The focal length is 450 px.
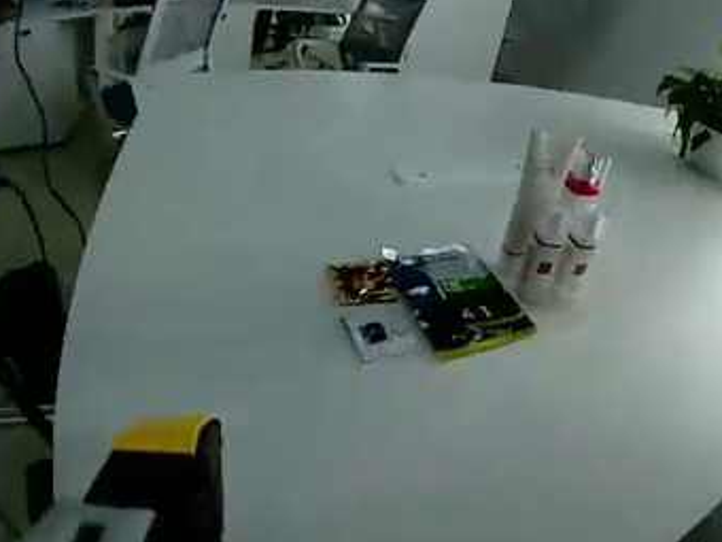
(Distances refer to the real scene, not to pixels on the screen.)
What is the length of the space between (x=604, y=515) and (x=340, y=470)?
206 millimetres

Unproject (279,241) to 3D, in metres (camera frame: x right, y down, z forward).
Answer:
(-0.098, -0.033, 0.528)

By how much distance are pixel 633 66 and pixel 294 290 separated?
303.6cm

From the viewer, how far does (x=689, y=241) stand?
2.024ft

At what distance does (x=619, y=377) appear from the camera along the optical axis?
39.1cm

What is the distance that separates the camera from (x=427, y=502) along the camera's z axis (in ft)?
0.98

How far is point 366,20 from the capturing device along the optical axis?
85.25 inches

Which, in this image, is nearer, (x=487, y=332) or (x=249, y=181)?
(x=487, y=332)

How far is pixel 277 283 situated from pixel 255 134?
15.15 inches

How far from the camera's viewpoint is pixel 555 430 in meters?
0.34

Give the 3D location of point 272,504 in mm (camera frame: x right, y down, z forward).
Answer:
(-74, 166, 291)

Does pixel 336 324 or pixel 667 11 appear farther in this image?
pixel 667 11

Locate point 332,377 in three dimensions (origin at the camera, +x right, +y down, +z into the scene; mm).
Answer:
(-28, 92, 386)

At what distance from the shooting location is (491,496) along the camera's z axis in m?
0.30

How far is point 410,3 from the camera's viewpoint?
6.547 ft

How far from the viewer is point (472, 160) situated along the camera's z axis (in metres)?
0.76

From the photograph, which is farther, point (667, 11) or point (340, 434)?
point (667, 11)

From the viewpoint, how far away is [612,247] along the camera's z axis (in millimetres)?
578

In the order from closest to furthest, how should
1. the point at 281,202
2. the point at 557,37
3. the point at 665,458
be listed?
the point at 665,458, the point at 281,202, the point at 557,37

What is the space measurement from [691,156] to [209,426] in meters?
1.24

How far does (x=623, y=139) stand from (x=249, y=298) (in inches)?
41.50

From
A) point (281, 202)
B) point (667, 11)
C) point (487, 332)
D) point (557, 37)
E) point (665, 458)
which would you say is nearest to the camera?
point (665, 458)

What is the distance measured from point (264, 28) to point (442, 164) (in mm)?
2843
